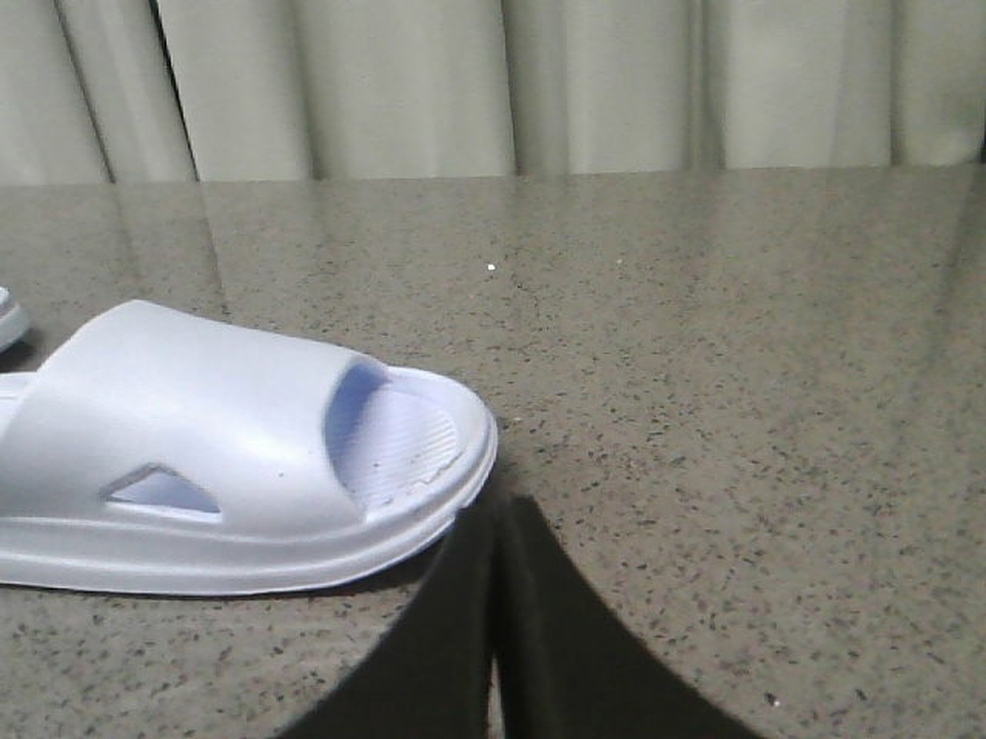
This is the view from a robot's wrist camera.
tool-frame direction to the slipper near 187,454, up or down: down
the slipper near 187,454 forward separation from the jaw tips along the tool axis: 7.9 cm
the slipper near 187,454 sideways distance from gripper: 8.1 cm to the left
